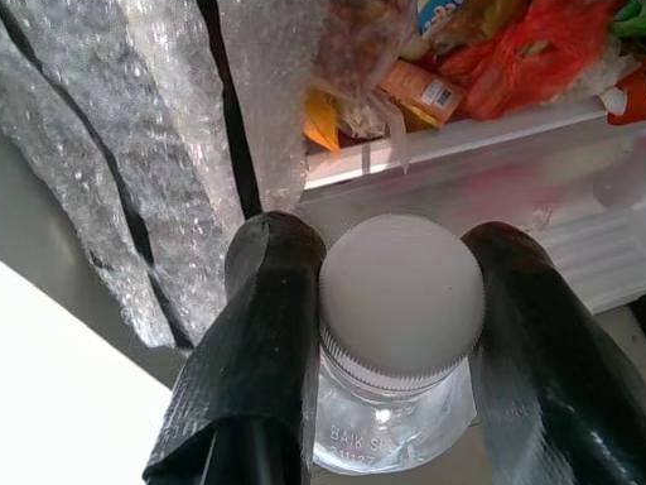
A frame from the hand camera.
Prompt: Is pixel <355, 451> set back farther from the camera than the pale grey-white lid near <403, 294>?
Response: yes

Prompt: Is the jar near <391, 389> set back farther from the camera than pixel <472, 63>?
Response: no

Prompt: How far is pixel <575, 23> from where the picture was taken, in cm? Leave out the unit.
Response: 45.1

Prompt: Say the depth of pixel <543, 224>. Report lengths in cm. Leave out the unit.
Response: 74.2

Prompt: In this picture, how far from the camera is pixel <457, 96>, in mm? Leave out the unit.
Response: 487

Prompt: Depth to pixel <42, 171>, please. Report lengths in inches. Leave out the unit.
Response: 12.7

